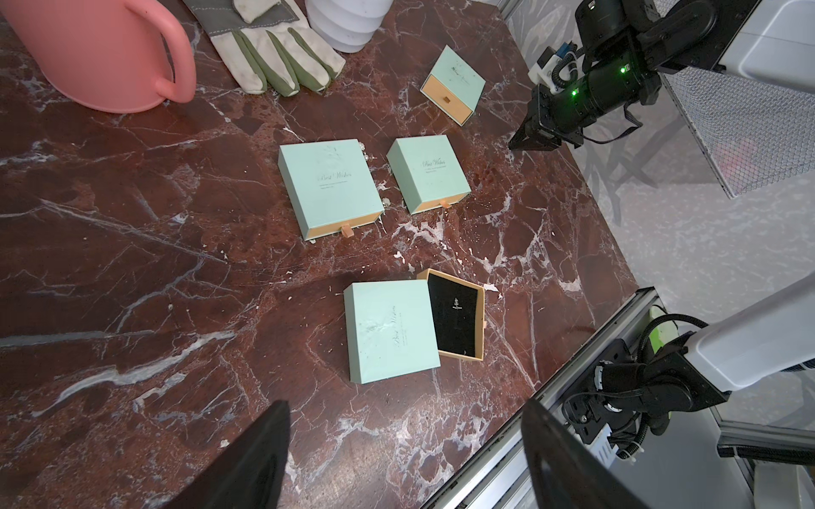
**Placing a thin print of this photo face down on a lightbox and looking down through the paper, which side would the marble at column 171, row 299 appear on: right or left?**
Right

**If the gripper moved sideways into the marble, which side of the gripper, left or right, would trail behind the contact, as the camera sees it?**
Right

